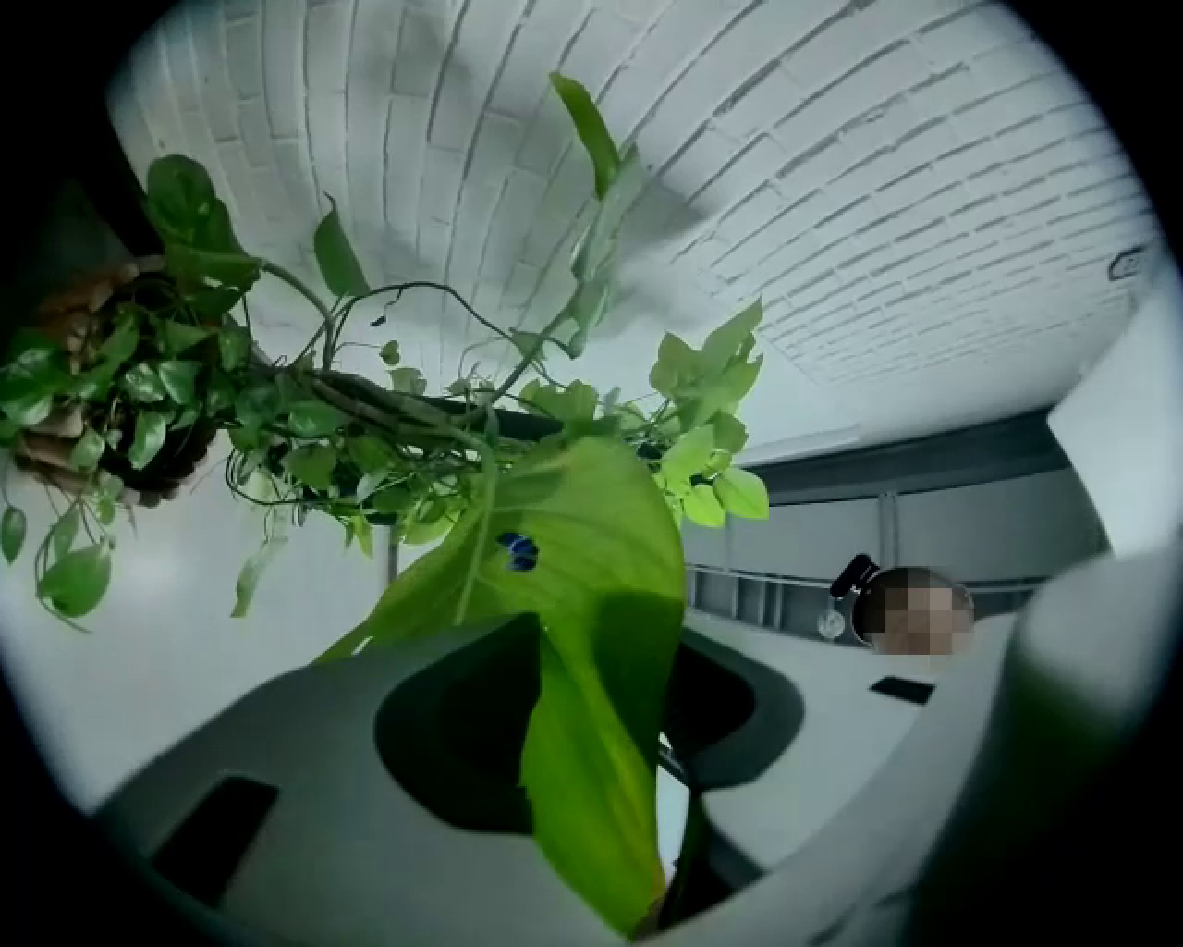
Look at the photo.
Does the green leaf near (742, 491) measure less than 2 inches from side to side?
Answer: no
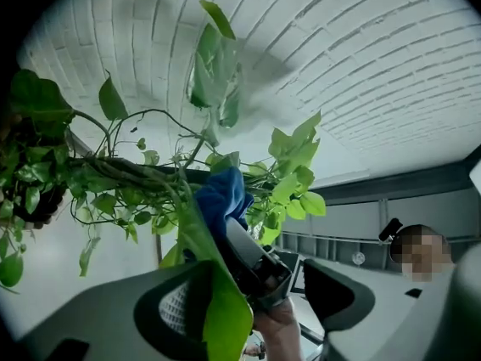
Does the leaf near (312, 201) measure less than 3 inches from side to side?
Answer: no
